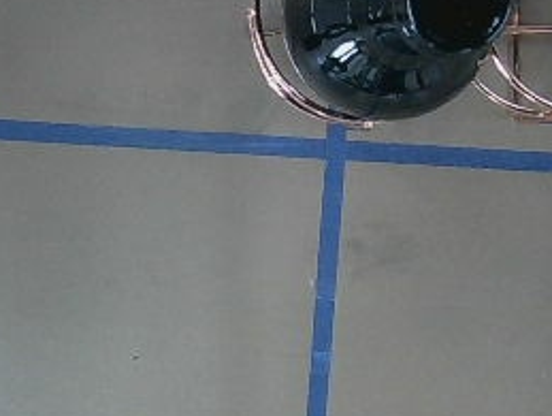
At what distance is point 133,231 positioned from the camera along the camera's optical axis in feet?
1.599

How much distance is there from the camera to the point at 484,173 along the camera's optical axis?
0.489m

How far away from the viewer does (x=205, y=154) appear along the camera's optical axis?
485 mm

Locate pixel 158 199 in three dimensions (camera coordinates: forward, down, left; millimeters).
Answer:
(486, -4, 58)

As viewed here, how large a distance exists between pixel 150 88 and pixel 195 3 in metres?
0.047

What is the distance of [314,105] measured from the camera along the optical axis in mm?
378

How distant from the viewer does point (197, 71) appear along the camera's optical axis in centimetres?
48.1

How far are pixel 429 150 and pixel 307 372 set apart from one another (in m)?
0.127

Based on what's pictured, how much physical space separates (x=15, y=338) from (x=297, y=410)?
14.5 centimetres

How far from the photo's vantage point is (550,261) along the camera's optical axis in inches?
19.44

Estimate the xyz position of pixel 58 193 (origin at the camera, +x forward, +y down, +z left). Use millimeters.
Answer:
(485, -7, 106)

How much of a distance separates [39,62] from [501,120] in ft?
0.748

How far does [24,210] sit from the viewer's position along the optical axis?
0.485 m

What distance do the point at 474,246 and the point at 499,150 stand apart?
0.050m

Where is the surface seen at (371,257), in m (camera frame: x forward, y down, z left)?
(0.491, 0.025, -0.048)

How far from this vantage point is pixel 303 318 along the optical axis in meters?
0.493

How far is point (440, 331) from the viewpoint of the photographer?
0.495 metres

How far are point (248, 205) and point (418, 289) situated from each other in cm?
9.5
